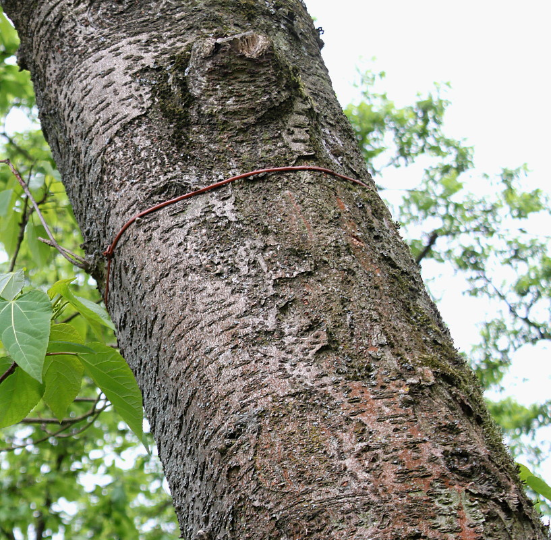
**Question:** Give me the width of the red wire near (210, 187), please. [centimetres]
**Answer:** 0.4

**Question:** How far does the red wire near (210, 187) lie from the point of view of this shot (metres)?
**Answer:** 0.781

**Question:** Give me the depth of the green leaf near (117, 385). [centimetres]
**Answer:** 81.1

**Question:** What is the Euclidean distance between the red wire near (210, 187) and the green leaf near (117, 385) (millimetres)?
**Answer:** 221

